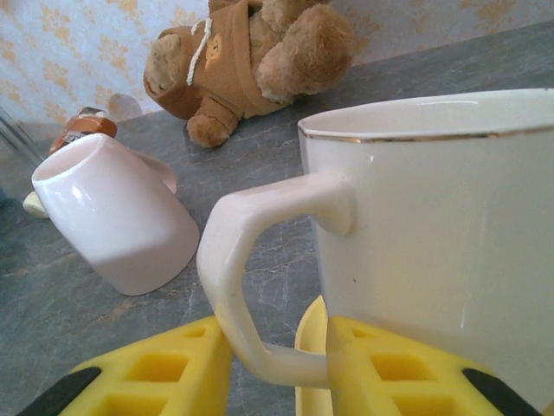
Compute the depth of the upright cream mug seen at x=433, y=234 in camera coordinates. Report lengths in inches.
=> It's 2.9 inches away.
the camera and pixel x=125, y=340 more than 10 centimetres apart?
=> yes
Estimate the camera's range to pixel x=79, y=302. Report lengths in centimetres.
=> About 27.2 centimetres from the camera.
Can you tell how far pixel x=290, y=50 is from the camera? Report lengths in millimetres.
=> Close to 272 millimetres.
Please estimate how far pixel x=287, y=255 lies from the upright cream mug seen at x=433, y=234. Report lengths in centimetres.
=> Approximately 16.5 centimetres.
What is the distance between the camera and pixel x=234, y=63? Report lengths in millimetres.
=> 353 millimetres, roughly.
